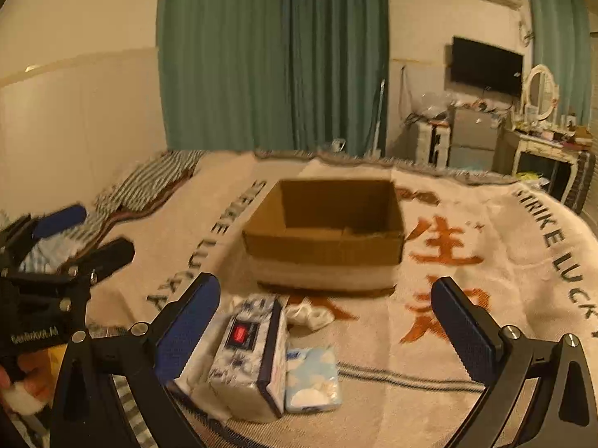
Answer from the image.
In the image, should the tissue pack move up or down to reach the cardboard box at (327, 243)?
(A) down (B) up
B
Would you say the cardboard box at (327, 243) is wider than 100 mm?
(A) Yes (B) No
A
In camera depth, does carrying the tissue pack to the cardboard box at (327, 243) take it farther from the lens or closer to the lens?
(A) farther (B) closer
A
